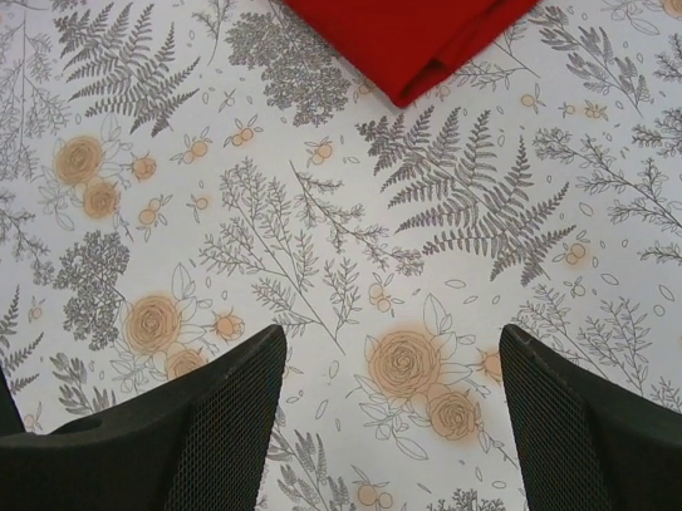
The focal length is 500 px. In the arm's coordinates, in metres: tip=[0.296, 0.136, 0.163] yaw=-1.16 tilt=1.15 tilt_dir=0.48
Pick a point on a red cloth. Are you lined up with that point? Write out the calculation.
Red cloth: pixel (408, 25)
Going straight down, the gripper lands at: (430, 372)
Gap right in the picture ≈ -0.010 m
Gap up in the picture ≈ 0.231 m
Picture right, in the arm's axes = (cos(yaw), sin(yaw)) = (cos(-1.16), sin(-1.16)) = (0.399, -0.917)
Picture up, in the arm's axes = (-sin(yaw), cos(yaw)) = (0.917, 0.399)
Move = gap right · picture right + gap up · picture up = -0.010 · (0.399, -0.917) + 0.231 · (0.917, 0.399) = (0.208, 0.101) m
Target = tip + move = (0.296, 0.136) + (0.208, 0.101) = (0.504, 0.237) m
Length of the move = √(0.208² + 0.101²) = 0.231 m
Lined up (within 0.02 m)? 0.231 ≥ 0.02, so no
